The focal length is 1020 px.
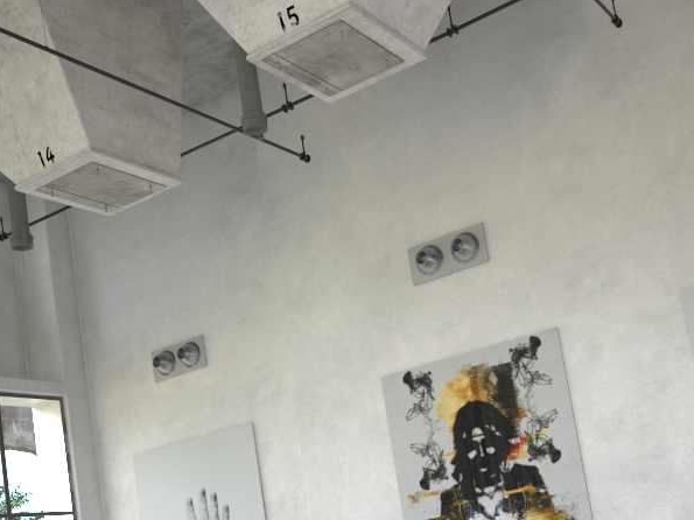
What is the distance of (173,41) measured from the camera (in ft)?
38.3

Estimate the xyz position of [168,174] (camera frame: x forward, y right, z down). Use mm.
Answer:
(10875, -1799, -838)

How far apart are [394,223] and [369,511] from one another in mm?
3503

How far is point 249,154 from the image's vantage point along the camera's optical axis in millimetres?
14832

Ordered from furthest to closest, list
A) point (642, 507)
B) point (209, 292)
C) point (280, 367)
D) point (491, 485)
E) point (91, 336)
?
point (91, 336) > point (209, 292) > point (280, 367) > point (491, 485) > point (642, 507)

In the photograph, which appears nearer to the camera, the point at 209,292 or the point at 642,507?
the point at 642,507

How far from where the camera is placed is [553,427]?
10917 millimetres

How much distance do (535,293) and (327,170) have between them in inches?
135

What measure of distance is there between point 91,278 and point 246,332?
331 centimetres

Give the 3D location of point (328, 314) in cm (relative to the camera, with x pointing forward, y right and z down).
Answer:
(1300, -23, 68)

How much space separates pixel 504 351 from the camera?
37.5 feet

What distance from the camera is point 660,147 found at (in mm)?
10846

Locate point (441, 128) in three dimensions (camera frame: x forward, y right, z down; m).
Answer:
(12.49, 1.13, -1.52)

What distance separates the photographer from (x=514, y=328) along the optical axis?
1144 cm

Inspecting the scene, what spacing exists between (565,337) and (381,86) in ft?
13.3

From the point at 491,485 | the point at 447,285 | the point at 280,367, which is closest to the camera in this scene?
the point at 491,485

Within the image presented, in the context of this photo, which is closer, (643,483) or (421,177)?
(643,483)

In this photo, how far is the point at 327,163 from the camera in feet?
44.0

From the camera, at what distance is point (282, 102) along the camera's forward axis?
14013mm

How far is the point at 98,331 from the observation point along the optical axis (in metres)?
16.1

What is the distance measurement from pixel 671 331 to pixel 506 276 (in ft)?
6.67

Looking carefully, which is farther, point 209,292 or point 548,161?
point 209,292

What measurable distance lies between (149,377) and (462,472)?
5718 millimetres
